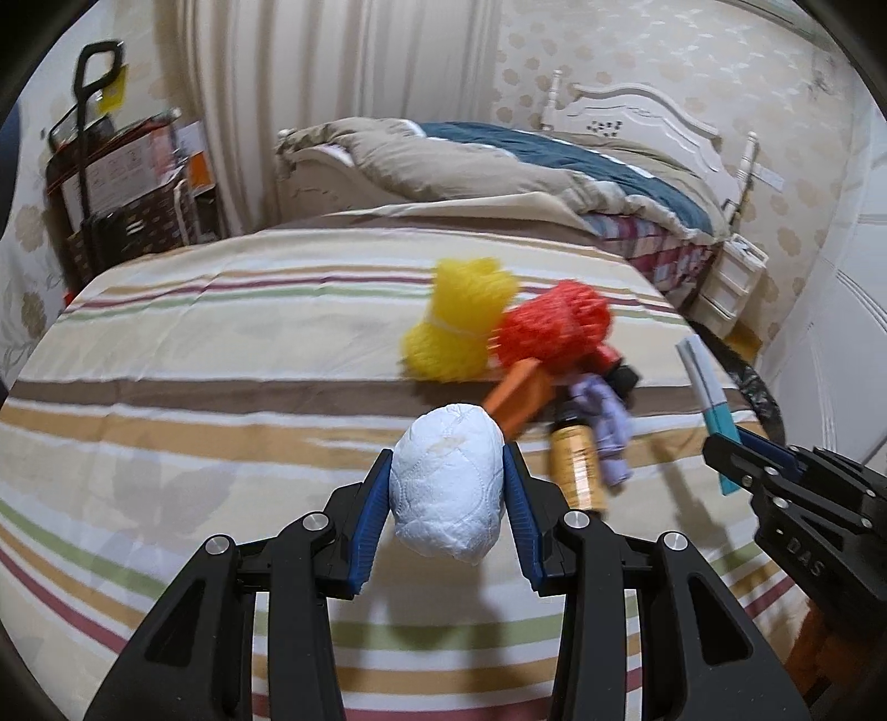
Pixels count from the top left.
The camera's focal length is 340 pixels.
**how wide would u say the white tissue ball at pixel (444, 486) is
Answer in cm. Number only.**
3.5

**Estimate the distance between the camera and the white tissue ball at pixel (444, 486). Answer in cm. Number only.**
9.5

